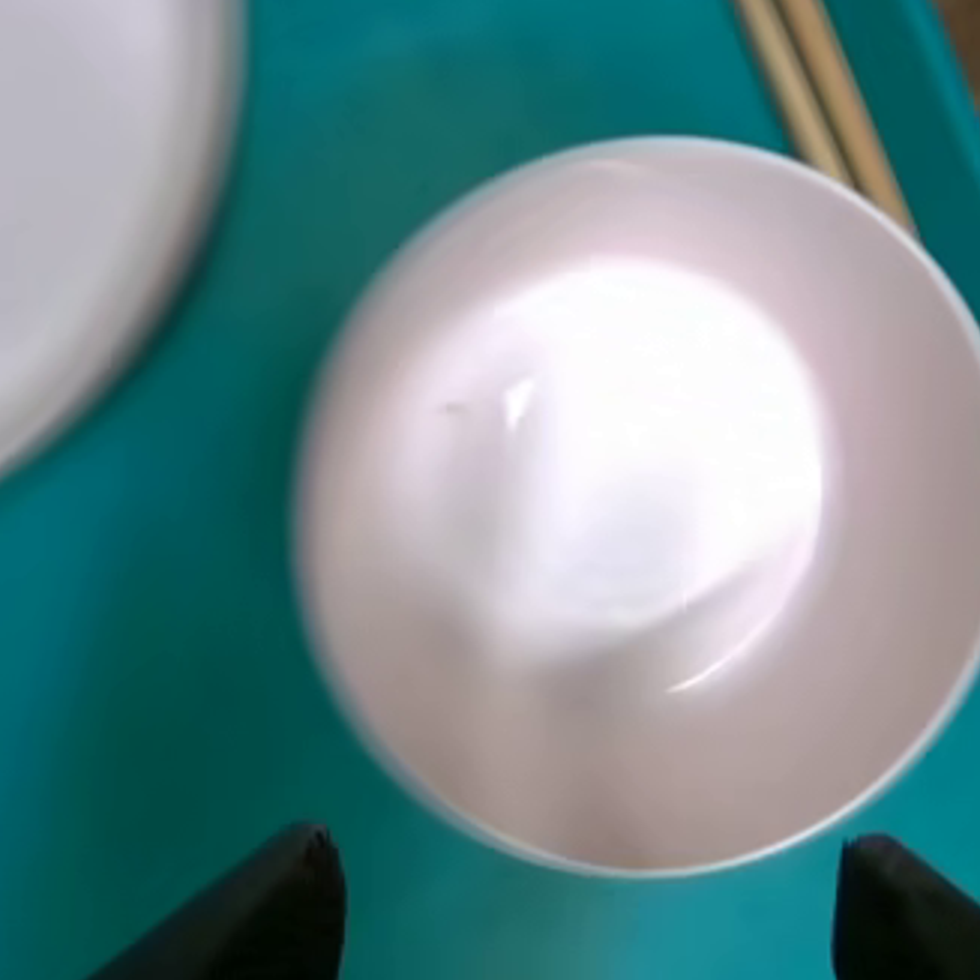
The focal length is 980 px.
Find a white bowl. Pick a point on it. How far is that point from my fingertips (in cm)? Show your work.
Where the fingertips would meet: at (582, 872), depth ≈ 9.5 cm
White bowl: at (660, 498), depth ≈ 20.3 cm
Ahead = object depth − fingertip depth = 20.3 − 9.5 = 10.8 cm
Right of the fingertips ≈ 1.5 cm
Down from the fingertips ≈ -4.0 cm
Total distance = √(ahead² + right² + down²) = √(10.8² + 1.5² + (-4.0)²) = 11.6 cm
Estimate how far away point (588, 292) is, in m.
0.193
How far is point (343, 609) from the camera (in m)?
0.173
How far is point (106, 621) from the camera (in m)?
0.189
